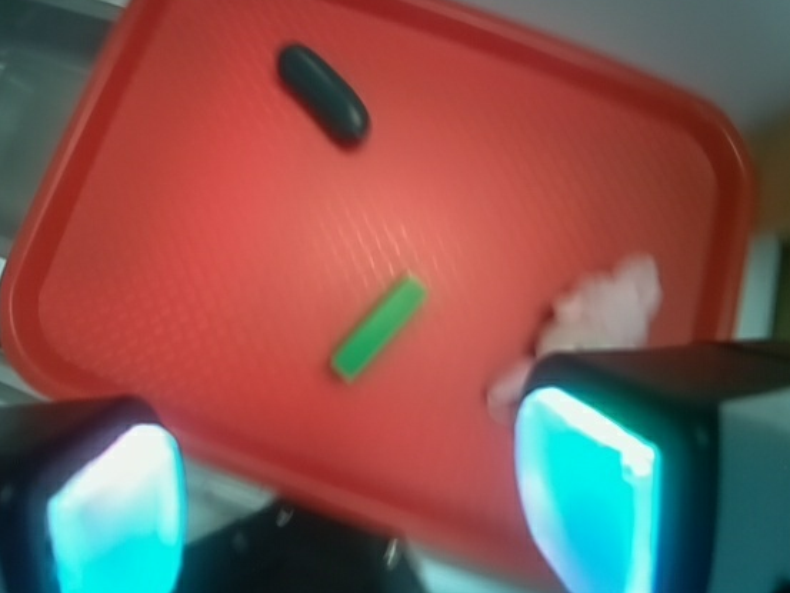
Q: If the pink plush animal and the light green rectangular block at column 380, row 327 traded places, would the light green rectangular block at column 380, row 327 then be on the left or right of the pink plush animal in the photo?
(A) right (B) left
A: (A) right
Q: Which has fewer pixel columns between it and the image's right edge: the pink plush animal or the light green rectangular block at column 380, row 327?
(A) the light green rectangular block (B) the pink plush animal
A: (B) the pink plush animal
Q: Stitching this image onto the left end of a panorama, would the tray at column 193, row 267 sit nearer the stitch line than the far edge?
(A) yes (B) no
A: (B) no
